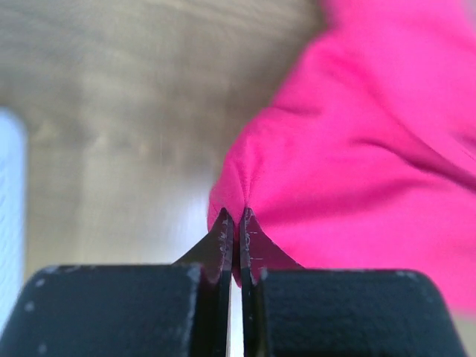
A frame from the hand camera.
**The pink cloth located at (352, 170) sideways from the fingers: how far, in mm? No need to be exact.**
Approximately 81 mm right.

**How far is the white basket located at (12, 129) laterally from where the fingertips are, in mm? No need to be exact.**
132 mm left or so.

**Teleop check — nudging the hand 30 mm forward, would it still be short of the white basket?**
yep

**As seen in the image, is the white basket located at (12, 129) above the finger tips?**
Yep.

